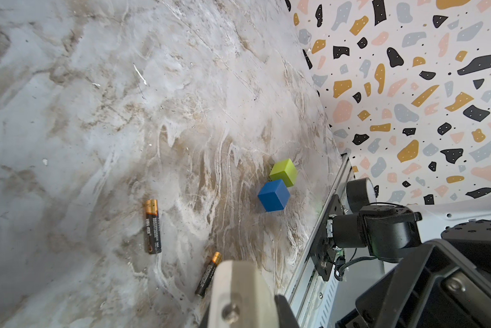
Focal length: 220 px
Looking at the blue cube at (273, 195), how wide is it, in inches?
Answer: 1.6
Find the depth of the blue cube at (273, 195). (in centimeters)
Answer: 29.3
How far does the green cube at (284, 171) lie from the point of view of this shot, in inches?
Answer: 12.6
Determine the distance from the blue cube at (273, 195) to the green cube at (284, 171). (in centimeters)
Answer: 4.6
